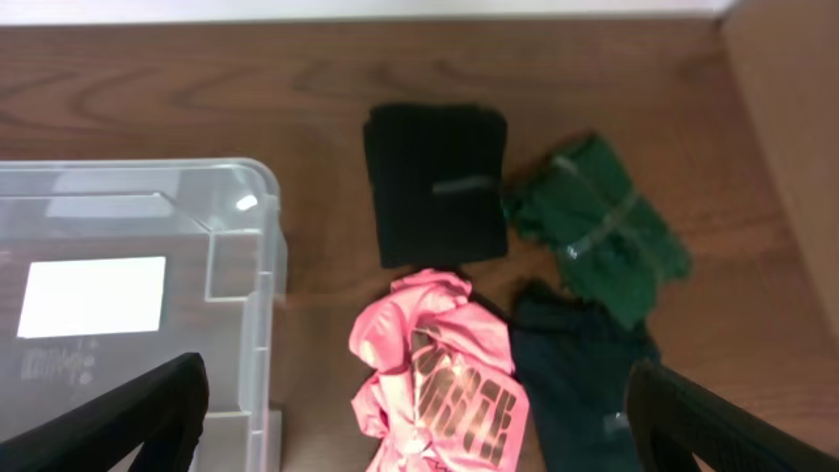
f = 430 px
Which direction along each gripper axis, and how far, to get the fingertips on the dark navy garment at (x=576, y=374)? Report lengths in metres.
0.145 m to the right, 0.207 m down and 0.230 m forward
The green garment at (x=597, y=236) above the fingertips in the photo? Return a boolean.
true
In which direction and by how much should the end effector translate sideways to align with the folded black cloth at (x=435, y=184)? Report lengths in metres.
0.018 m to the right
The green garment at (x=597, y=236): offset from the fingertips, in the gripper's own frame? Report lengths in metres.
0.174 m to the right, 0.102 m down and 0.304 m forward
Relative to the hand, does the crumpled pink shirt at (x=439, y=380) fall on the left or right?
right
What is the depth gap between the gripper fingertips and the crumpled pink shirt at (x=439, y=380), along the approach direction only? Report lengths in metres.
around 0.209 m
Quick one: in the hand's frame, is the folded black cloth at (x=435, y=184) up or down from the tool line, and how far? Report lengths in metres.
0.059 m down
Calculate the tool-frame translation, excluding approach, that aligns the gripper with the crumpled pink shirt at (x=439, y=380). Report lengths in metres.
0.019 m to the right and 0.195 m down
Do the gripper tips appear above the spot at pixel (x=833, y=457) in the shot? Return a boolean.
true
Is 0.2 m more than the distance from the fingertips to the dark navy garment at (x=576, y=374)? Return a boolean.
false
